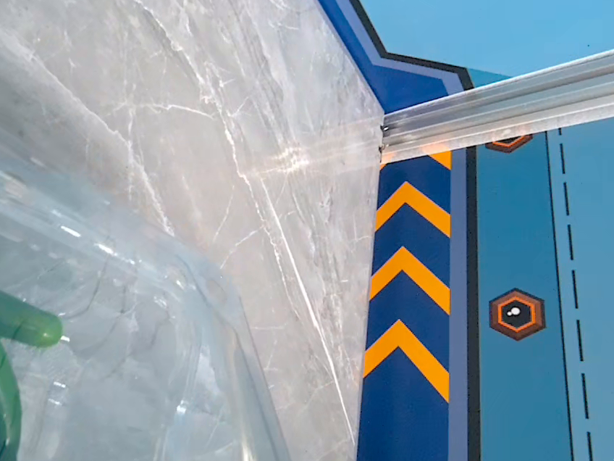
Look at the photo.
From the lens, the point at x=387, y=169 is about 67.0cm away.
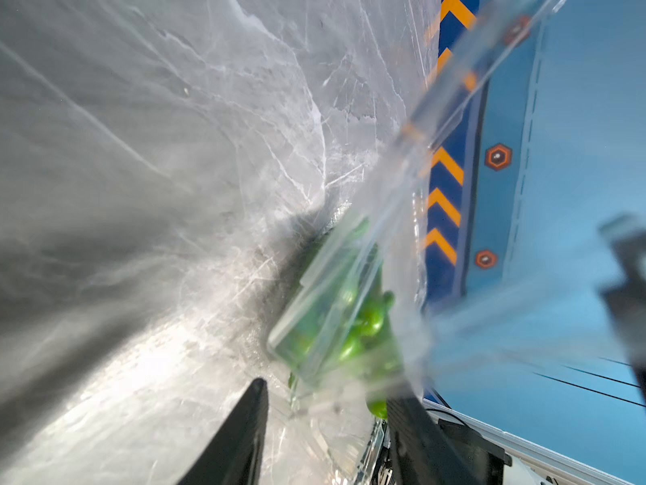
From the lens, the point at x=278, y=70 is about 14.1cm away.
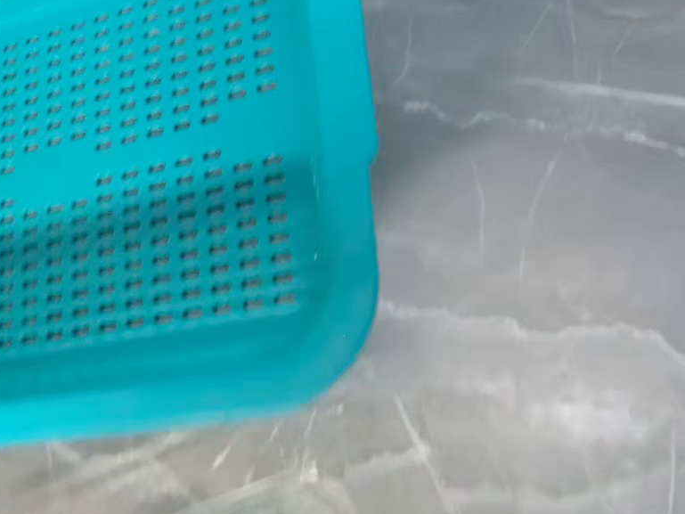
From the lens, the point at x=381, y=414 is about 25.5cm away.
